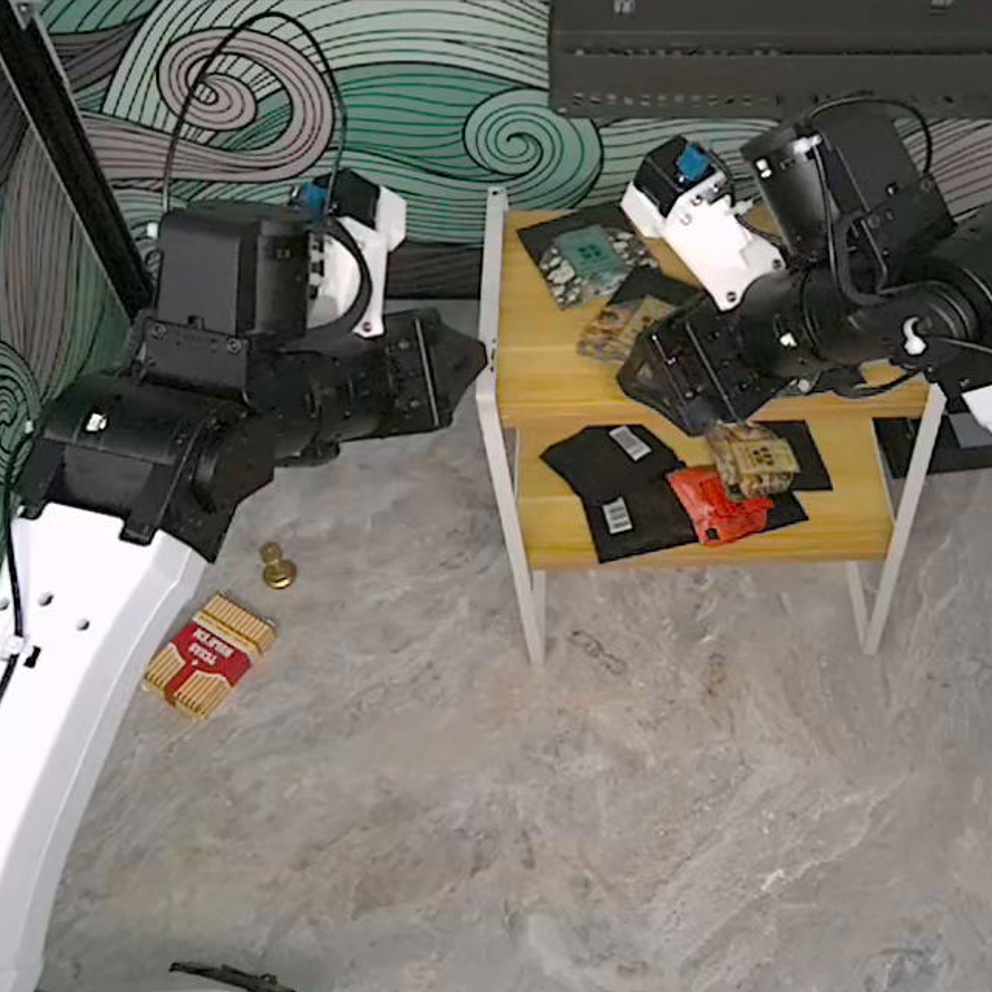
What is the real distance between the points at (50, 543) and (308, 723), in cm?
53.1
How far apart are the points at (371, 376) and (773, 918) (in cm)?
52.2
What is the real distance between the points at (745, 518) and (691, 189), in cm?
33.4
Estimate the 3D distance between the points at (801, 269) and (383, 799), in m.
0.569
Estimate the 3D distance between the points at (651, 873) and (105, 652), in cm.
54.4
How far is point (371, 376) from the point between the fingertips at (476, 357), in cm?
11.8
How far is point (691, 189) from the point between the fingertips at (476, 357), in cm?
18.7
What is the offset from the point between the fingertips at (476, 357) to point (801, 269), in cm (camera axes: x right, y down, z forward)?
18.3, -4.1, -12.6
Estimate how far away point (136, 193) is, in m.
1.168
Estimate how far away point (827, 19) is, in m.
0.975
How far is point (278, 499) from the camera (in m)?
1.077
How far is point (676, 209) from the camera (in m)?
0.595
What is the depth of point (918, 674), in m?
0.957
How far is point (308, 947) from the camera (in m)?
0.816
